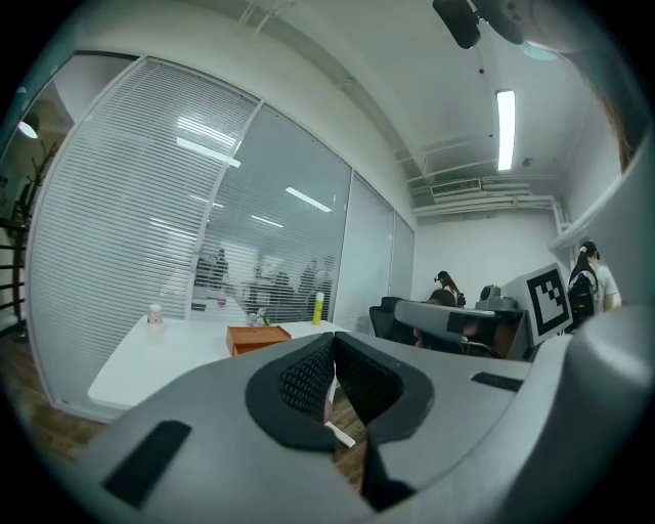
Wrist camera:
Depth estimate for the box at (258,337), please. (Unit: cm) 54.5 centimeters
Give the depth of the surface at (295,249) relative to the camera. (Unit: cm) 107.5 centimeters
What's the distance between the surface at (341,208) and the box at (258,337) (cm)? 123.4 centimeters
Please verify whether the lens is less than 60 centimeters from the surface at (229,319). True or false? false
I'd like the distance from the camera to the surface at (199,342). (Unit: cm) 45.5 centimeters
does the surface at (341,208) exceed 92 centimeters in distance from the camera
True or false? true
